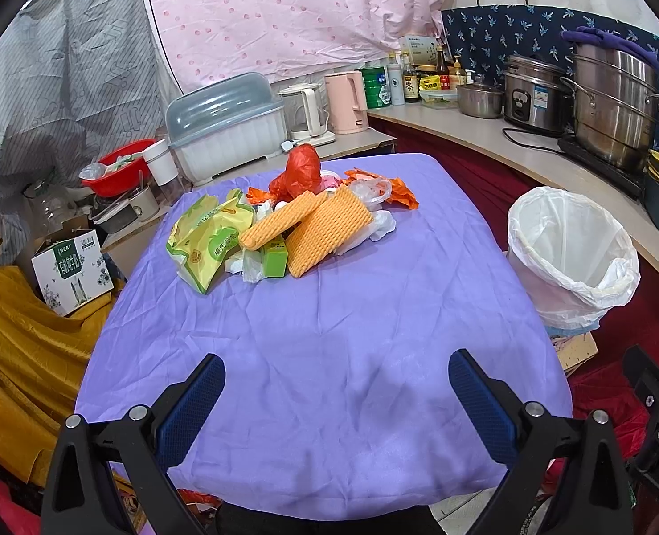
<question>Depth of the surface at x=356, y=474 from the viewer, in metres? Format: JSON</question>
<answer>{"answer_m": 0.19}</answer>
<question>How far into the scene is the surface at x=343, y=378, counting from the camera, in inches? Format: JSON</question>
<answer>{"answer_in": 10}</answer>
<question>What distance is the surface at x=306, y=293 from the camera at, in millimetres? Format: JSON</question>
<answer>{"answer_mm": 347}</answer>
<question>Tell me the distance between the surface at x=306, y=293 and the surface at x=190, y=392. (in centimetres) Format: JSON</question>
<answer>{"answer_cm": 27}</answer>
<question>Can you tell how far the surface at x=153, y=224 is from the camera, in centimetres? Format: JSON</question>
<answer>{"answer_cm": 72}</answer>
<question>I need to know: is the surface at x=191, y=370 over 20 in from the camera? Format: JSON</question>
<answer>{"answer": false}</answer>
